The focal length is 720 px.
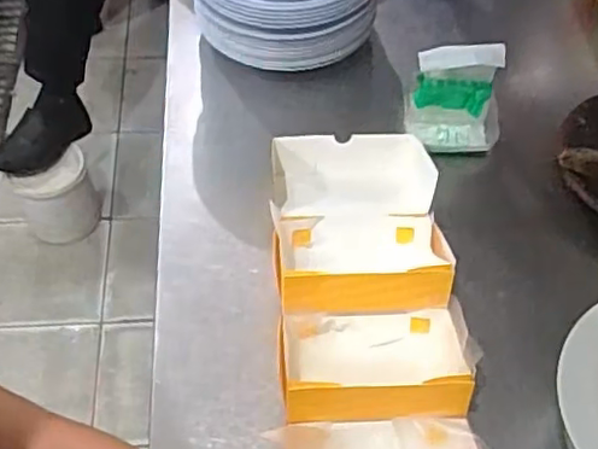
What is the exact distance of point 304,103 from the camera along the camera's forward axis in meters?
0.892

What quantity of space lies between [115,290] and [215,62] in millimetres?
963

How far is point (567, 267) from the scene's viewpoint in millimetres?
742

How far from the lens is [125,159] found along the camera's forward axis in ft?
6.538

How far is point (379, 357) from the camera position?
0.694 meters

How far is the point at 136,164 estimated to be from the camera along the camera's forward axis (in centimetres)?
197.0

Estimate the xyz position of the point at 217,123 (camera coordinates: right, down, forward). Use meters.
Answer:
(-0.097, -0.119, 0.894)

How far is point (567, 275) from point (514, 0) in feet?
2.401

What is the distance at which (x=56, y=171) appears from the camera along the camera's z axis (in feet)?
5.617

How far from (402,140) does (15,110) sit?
150.0cm

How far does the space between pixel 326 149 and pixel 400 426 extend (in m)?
0.338

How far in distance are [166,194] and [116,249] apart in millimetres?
1003

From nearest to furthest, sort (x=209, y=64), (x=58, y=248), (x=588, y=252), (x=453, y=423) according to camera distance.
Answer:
(x=453, y=423), (x=588, y=252), (x=209, y=64), (x=58, y=248)

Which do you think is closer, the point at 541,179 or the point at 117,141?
the point at 541,179

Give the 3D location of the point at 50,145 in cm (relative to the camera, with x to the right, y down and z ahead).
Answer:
(-55.3, -17.1, 166.5)

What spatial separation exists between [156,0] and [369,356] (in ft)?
6.587

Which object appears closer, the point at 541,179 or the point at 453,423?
the point at 453,423

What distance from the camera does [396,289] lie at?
65.1 cm

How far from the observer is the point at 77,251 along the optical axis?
5.898 feet

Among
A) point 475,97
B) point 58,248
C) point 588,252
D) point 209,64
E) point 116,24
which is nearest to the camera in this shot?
point 588,252

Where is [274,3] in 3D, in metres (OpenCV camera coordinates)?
(-0.026, -0.242, 0.835)

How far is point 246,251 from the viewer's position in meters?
0.762

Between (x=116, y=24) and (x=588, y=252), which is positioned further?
(x=116, y=24)
